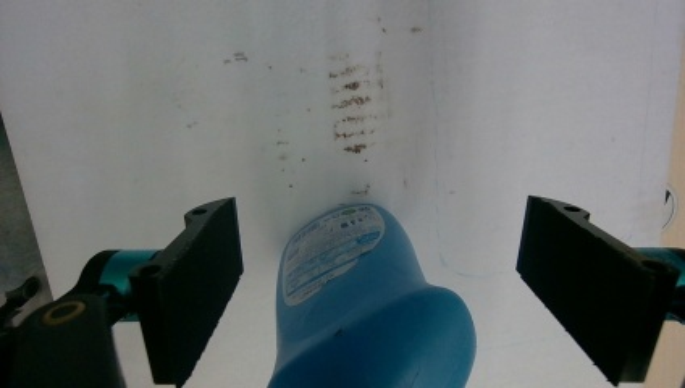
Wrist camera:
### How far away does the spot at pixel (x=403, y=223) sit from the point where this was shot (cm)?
roughly 28.3 centimetres

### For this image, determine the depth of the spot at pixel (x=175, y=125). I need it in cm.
roughly 25.1 centimetres

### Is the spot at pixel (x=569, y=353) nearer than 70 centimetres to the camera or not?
yes

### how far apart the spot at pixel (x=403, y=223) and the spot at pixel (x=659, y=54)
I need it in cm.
roughly 24.3 centimetres

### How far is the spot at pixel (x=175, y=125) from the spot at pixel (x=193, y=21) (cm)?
roughly 7.2 centimetres

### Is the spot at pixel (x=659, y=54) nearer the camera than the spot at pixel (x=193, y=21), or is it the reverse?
the spot at pixel (x=193, y=21)

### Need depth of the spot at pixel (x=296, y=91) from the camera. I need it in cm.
roughly 25.4 centimetres

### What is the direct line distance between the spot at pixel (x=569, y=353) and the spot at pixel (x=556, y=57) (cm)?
roughly 26.4 centimetres

